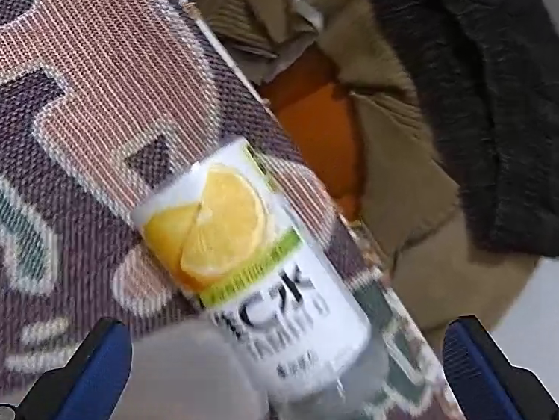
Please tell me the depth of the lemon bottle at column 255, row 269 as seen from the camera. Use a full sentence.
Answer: Relative to the camera, the lemon bottle at column 255, row 269 sits at a depth of 7.0 inches.
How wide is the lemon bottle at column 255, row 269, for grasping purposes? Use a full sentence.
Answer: The physical width of the lemon bottle at column 255, row 269 comes out to 2.1 inches.
